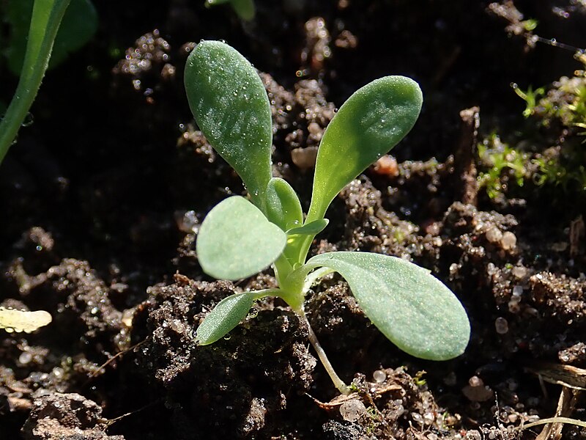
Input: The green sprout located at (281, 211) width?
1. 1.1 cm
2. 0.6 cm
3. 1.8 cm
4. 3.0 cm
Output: 4. 3.0 cm
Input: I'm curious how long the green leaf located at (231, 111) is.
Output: 1.7 cm
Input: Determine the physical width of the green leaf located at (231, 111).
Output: 0.7 cm
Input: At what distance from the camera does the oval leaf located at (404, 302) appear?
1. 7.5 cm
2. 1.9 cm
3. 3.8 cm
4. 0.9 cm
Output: 1. 7.5 cm
